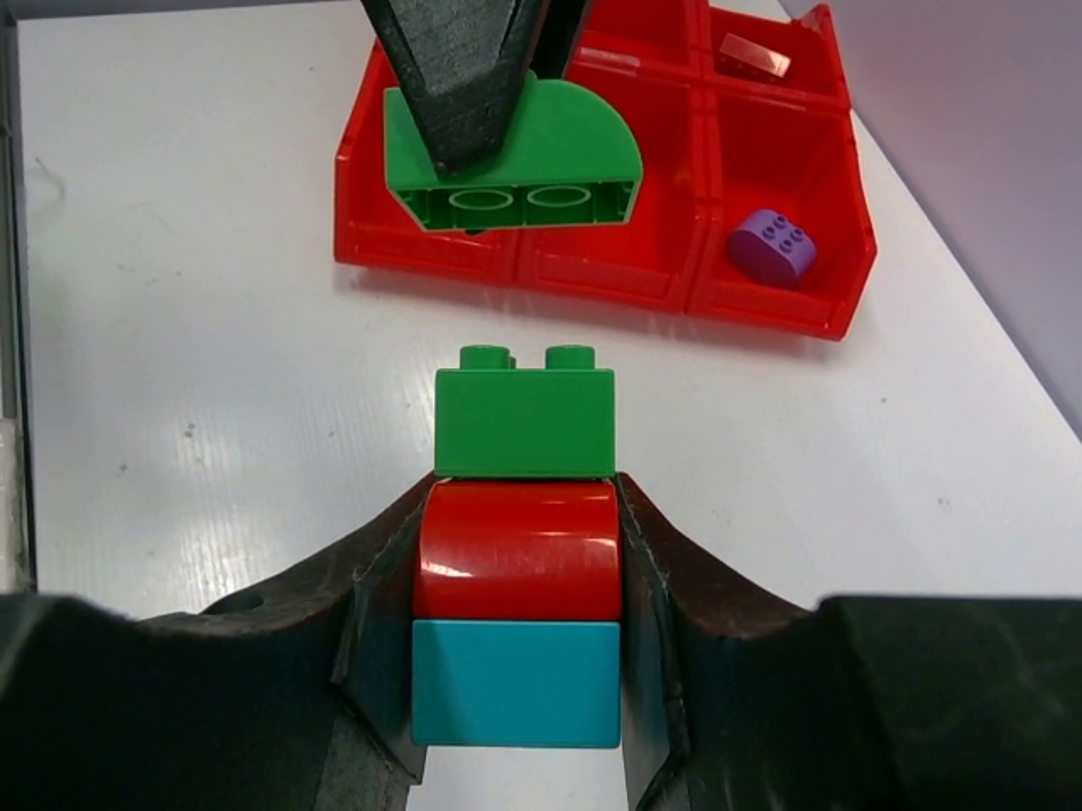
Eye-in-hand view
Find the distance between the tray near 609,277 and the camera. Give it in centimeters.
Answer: 45.3 centimeters
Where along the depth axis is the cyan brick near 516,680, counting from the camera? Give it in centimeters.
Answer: 9.8 centimeters
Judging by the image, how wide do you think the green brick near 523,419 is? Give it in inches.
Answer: 0.7 inches
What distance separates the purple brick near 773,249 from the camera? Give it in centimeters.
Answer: 48.5 centimeters
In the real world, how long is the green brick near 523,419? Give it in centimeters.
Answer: 3.1 centimeters
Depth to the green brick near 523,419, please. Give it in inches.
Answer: 4.5 inches
